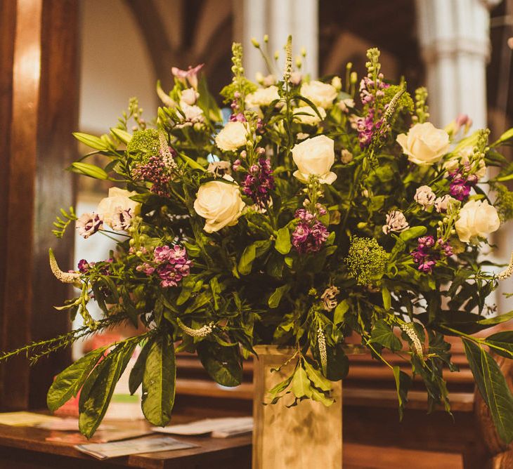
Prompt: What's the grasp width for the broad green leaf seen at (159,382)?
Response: roughly 0.05 m

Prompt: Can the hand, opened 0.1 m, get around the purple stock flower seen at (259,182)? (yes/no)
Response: yes

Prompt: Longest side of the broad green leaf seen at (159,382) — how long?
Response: roughly 0.13 m

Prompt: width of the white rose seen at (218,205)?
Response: roughly 0.07 m

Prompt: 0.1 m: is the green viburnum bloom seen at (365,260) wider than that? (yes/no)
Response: no

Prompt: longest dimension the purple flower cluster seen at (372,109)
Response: roughly 0.12 m

